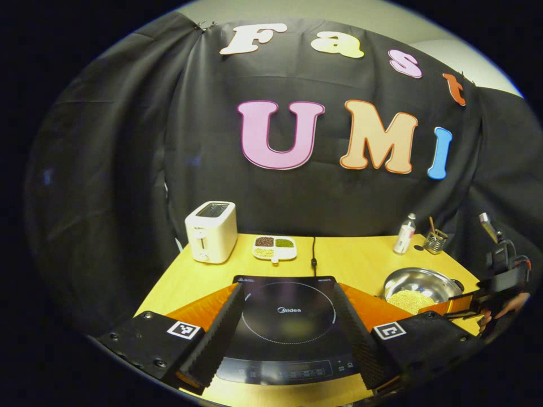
In this photo, of the spot at (x=244, y=333) and the spot at (x=166, y=163), the more distant one is the spot at (x=166, y=163).
The scene depth at the spot at (x=300, y=291) is 14.8 in.
Relative to the camera, the spot at (x=270, y=307) is deeper than the spot at (x=219, y=306) by 8.8 in.
Looking through the camera, the spot at (x=357, y=167) is about 23.9 in away.
The distance of the spot at (x=166, y=163) from the spot at (x=246, y=230) is about 19.3 in.
distance from the spot at (x=244, y=333) to the spot at (x=300, y=291) is roughly 7.0 in
